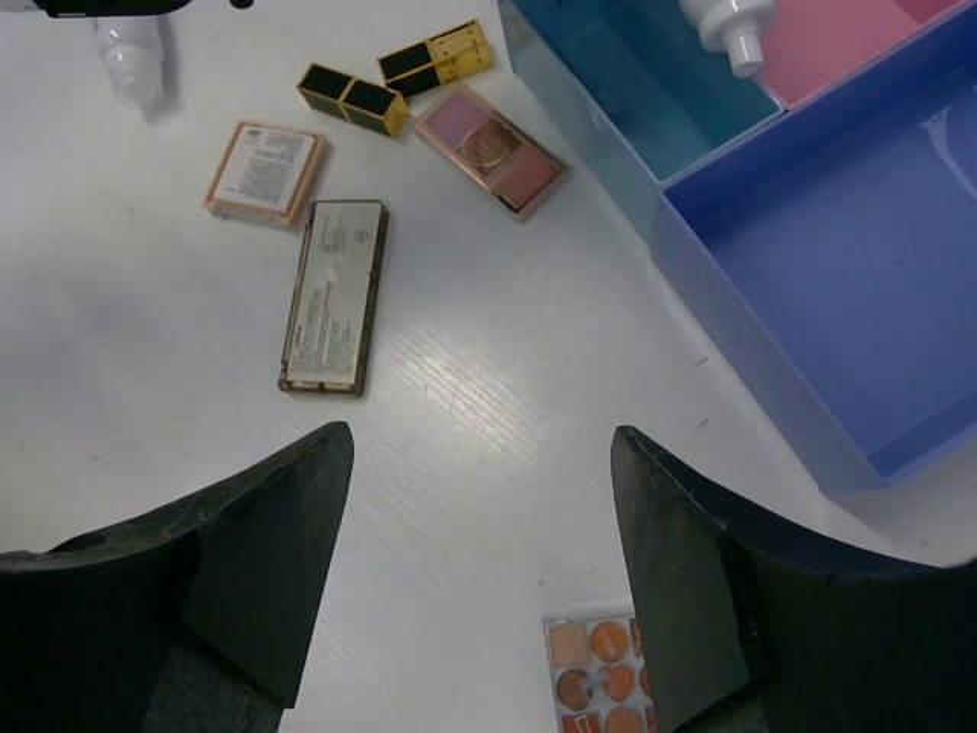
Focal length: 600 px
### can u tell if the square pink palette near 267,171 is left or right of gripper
left

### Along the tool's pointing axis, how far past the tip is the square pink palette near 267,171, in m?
approximately 0.281 meters

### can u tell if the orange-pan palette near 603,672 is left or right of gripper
right

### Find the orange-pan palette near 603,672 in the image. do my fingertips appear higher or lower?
higher

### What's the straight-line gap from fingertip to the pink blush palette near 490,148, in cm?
approximately 28.8 centimeters

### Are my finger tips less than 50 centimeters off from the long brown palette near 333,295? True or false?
true

